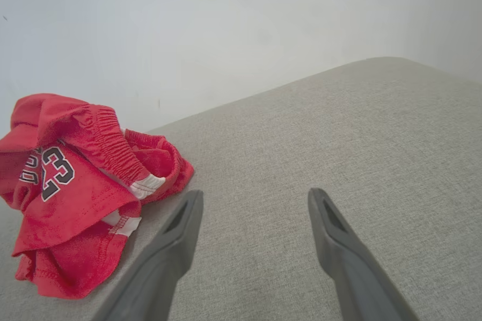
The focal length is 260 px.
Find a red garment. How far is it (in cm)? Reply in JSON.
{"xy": [78, 170], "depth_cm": 20.8}
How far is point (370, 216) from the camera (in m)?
0.194
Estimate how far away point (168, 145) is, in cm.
27.1
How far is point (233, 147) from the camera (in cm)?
30.7
